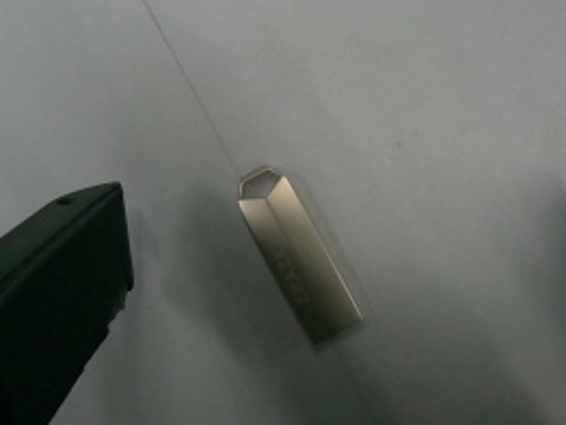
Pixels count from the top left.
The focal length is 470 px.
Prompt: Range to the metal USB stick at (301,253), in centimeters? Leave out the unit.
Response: 10.3

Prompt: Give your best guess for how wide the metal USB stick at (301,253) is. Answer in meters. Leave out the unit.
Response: 0.013

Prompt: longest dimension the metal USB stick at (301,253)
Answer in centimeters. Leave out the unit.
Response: 4.0

